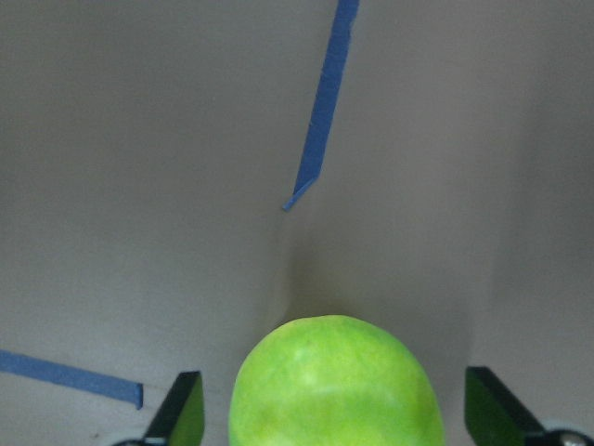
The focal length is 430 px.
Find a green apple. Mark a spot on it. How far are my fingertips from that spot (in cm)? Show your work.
Where the fingertips would meet: pixel (330, 379), depth ≈ 16.0 cm
Green apple: pixel (329, 380), depth ≈ 14.6 cm
Forward = object depth - fingertip depth = 14.6 - 16.0 = -1.4 cm
Right of the fingertips ≈ -0.2 cm
Down from the fingertips ≈ -0.5 cm
Straight-line distance = √(forward² + right² + down²) = √((-1.4)² + (-0.2)² + (-0.5)²) = 1.5 cm
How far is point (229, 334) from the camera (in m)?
0.202
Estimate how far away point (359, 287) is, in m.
0.199
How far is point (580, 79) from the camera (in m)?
0.194
